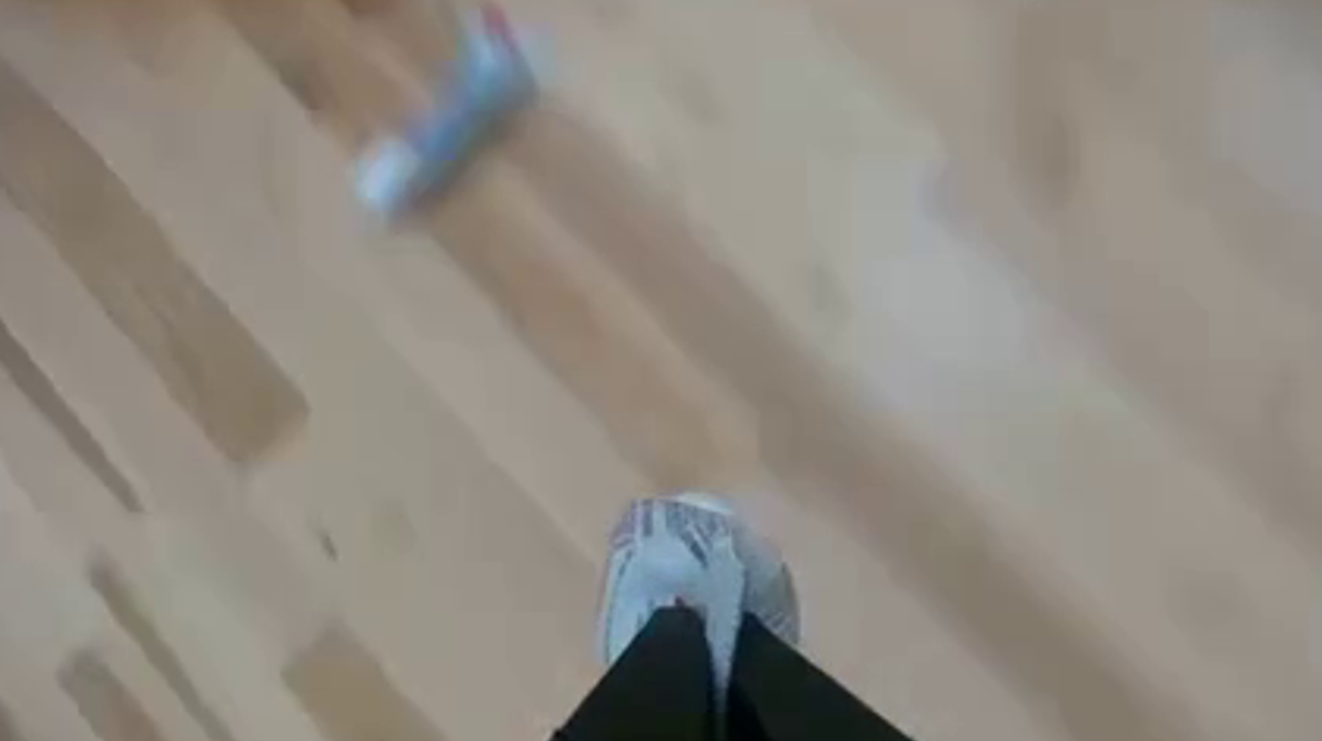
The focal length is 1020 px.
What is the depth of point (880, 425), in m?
0.397
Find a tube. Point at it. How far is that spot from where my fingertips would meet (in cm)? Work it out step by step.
Where the fingertips would meet: pixel (706, 652), depth ~ 10.9 cm
Tube: pixel (441, 117), depth ~ 44.4 cm
Forward = object depth - fingertip depth = 44.4 - 10.9 = 33.5 cm
Right of the fingertips ~ -8.3 cm
Down from the fingertips ~ -17.6 cm
Straight-line distance = sqrt(forward**2 + right**2 + down**2) = sqrt(33.5**2 + (-8.3)**2 + (-17.6)**2) = 38.7 cm
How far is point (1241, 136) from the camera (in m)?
0.376
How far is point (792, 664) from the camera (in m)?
0.088
